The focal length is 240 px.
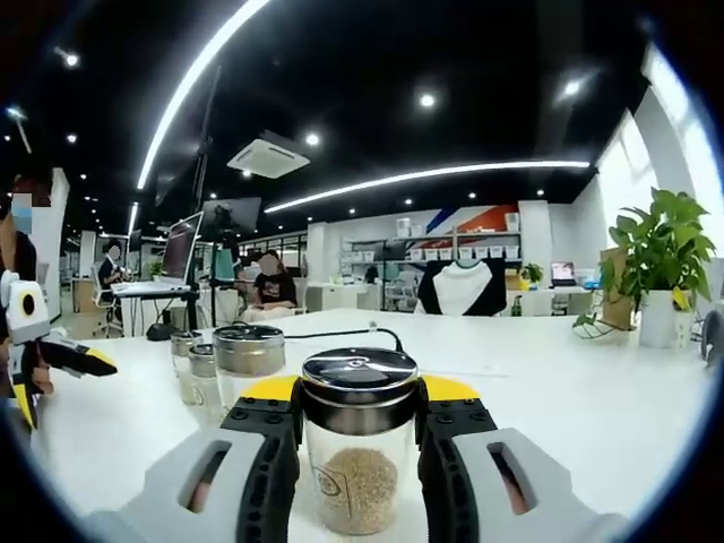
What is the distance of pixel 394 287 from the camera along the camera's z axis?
188.41 inches

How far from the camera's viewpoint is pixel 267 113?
7.509 ft

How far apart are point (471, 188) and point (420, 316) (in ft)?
15.021

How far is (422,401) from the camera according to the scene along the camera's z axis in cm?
8.7

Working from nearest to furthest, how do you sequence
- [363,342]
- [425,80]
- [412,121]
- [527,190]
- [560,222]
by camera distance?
[363,342], [425,80], [412,121], [560,222], [527,190]

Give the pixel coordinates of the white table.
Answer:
(588,407)

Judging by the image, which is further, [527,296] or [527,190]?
[527,190]

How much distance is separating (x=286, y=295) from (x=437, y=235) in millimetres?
3674

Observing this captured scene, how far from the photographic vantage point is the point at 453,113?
2314mm

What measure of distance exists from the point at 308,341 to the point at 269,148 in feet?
9.392

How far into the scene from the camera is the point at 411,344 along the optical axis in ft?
1.772

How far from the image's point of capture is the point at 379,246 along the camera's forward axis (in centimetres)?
404.4

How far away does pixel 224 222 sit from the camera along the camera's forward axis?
1744 millimetres

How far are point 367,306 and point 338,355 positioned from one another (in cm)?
398.4

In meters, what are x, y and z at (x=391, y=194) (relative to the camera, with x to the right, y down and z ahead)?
(0.710, -1.730, 5.081)

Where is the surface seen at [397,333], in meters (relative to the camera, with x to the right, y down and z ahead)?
(0.108, 0.175, 0.664)

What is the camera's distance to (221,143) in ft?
8.794

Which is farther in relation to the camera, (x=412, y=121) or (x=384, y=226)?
(x=384, y=226)

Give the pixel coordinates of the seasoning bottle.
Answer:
(358, 453)
